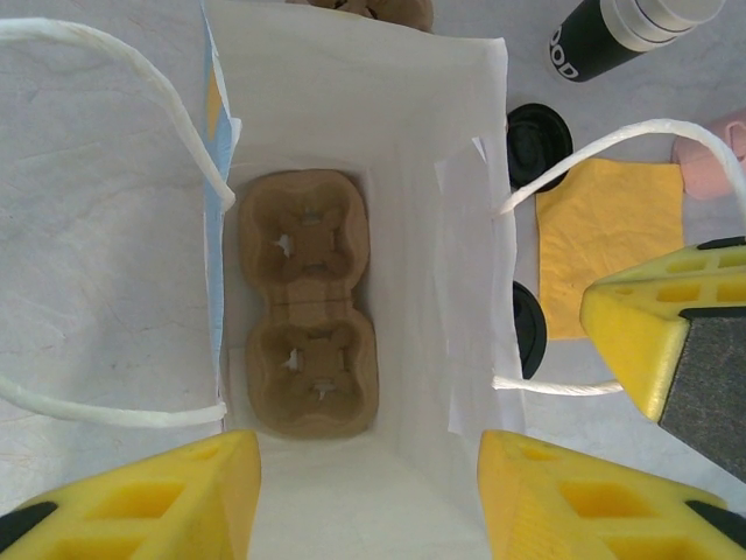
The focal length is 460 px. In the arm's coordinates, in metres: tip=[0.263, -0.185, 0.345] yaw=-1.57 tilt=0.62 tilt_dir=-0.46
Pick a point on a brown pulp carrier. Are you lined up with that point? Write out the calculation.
Brown pulp carrier: pixel (305, 299)
Going straight down, the gripper lands at: (258, 357)
Error right in the image ≈ 0.035 m
Error up in the image ≈ 0.045 m
Image right, in the arm's axes = (cos(yaw), sin(yaw)) = (cos(-1.57), sin(-1.57)) = (0.001, -1.000)
Image up, in the arm's axes = (-sin(yaw), cos(yaw)) = (1.000, 0.001)
Move = error right · image right + error up · image up = 0.035 · (0.001, -1.000) + 0.045 · (1.000, 0.001) = (0.045, -0.035) m
New position = tip + move = (0.263, -0.185) + (0.045, -0.035) = (0.308, -0.220) m
Distance to move = √(0.045² + (-0.035)²) = 0.057 m
Lined up (within 0.02 m)? 0.057 ≥ 0.02, so no
